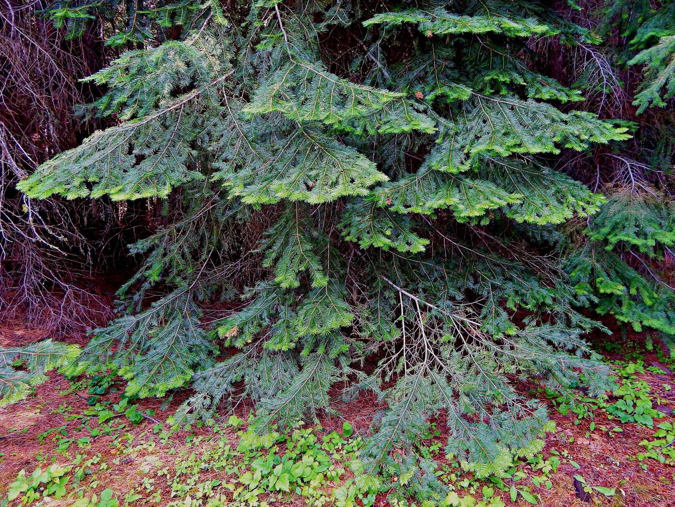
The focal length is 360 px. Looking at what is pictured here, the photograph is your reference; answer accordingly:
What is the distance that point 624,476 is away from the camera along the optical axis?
3.02 meters

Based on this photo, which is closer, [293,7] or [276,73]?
[276,73]

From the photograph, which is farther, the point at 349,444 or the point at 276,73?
the point at 349,444

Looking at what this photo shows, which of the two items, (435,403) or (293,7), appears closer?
(435,403)

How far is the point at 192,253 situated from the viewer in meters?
5.00

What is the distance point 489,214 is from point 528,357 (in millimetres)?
1295

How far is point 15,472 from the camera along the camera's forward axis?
2.97 m

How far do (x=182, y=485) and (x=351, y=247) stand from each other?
2.59m

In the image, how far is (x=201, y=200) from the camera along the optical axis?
4.25m

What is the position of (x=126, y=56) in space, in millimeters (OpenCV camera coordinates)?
(-1619, -1506, 2762)

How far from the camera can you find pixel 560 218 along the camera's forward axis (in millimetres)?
2821

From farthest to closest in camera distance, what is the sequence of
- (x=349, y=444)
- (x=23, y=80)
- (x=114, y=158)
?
(x=23, y=80), (x=349, y=444), (x=114, y=158)

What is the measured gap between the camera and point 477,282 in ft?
12.9

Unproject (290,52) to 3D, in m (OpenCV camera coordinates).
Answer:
(-0.39, -1.68, 3.01)

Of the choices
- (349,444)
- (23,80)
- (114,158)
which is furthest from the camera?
(23,80)

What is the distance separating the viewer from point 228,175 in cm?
284

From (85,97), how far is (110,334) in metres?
3.28

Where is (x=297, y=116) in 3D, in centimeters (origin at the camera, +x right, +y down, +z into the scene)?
(-26, -92, 241)

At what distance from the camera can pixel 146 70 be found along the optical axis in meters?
2.85

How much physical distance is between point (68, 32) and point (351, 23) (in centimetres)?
284

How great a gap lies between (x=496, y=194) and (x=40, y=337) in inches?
221

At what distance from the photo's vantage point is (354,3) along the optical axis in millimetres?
3503

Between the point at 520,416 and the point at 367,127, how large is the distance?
2888mm
